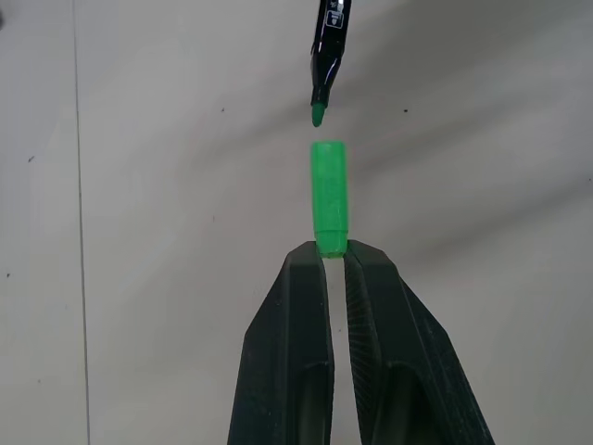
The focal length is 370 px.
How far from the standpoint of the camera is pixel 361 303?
2.84 inches

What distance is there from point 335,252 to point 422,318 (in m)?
0.030

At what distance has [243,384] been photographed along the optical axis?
60mm

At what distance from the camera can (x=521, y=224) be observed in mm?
153

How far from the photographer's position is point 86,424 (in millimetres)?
205

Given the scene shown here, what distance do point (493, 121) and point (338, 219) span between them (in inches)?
4.73

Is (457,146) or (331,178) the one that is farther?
(457,146)

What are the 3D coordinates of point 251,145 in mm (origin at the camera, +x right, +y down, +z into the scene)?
(-26, -46, 215)

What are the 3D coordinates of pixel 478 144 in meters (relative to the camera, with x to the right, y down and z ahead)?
(0.084, -0.037, 0.168)

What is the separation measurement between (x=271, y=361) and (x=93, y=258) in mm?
222

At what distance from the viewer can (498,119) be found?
0.169m

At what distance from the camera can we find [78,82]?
1.034 feet

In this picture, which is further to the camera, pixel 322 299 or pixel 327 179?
pixel 327 179

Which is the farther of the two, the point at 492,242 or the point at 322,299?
the point at 492,242

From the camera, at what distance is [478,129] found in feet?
0.559

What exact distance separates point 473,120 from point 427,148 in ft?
0.082

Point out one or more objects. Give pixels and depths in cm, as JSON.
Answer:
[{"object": "green cap", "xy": [330, 189], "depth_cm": 9.6}]

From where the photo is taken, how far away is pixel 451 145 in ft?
0.564
